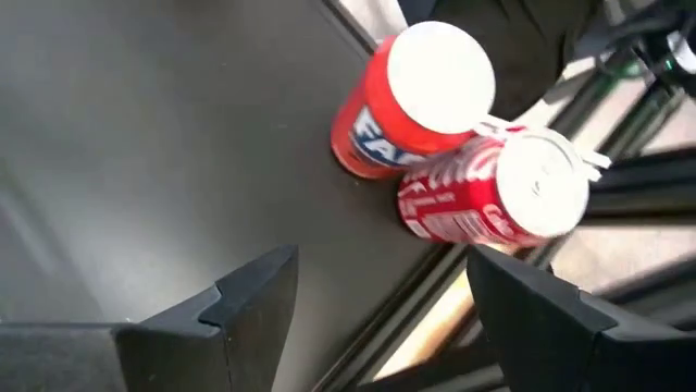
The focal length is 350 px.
How far apart are the fingertips and the red soda can at (414,108)? I need it in cm. Format: JSON
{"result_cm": 8.0}
